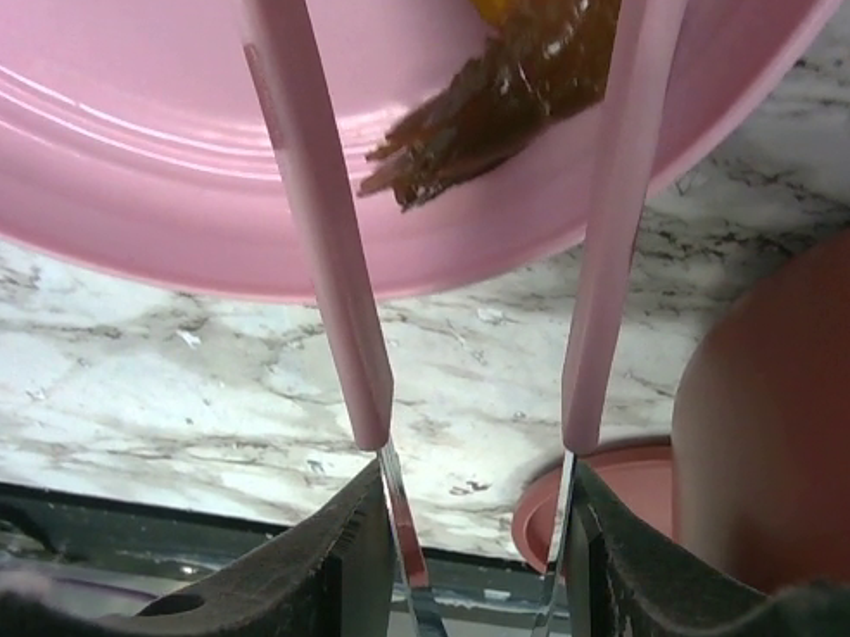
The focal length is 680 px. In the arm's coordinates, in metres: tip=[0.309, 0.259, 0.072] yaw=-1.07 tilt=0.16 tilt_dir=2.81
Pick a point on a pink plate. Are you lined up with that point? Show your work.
Pink plate: pixel (114, 149)
Where the gripper would land: (514, 283)
Error right in the picture ≈ -0.085 m
Error up in the picture ≈ 0.045 m
Picture right, in the arm's axes = (cos(yaw), sin(yaw)) = (cos(-1.07), sin(-1.07)) = (0.480, -0.877)
Picture up, in the arm's axes = (-sin(yaw), cos(yaw)) = (0.877, 0.480)
Move = error right · picture right + error up · picture up = -0.085 · (0.480, -0.877) + 0.045 · (0.877, 0.480) = (-0.001, 0.096) m
Goal = tip + move = (0.309, 0.259) + (-0.001, 0.096) = (0.308, 0.355) m
Distance to move = √((-0.001)² + 0.096²) = 0.096 m
Lined up (within 0.02 m)? 0.096 ≥ 0.02, so no
